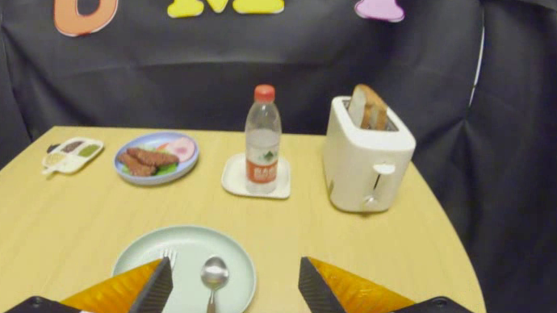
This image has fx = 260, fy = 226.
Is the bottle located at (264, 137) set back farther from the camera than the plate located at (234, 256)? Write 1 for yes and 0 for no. 1
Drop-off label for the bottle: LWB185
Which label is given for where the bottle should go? LWB185
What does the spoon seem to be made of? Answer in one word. Metal
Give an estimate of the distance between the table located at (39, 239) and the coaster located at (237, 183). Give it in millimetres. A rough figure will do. 438 mm
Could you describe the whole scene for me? A light wood-coloured table is set with a few meal-related items in front of a dark cloth backdrop with colourful shapes along the top. Near the front is a pale green plate with a fork and spoon, and behind it are a plate of food, a bottle on a white tray, a small sectioned dish and a white toaster holding bread. Two orange and black gripper fingers reach in from the bottom edge.
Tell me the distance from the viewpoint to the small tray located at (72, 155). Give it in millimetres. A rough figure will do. 523 mm
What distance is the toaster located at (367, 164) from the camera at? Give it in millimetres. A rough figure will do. 391 mm
